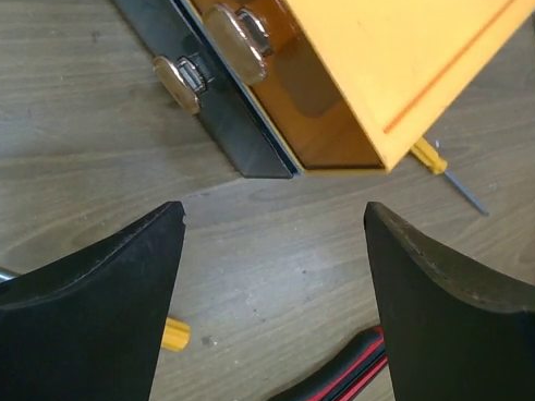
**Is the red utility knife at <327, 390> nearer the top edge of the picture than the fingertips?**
no

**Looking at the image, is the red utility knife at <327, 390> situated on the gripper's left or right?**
right

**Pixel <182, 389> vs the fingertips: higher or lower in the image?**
lower

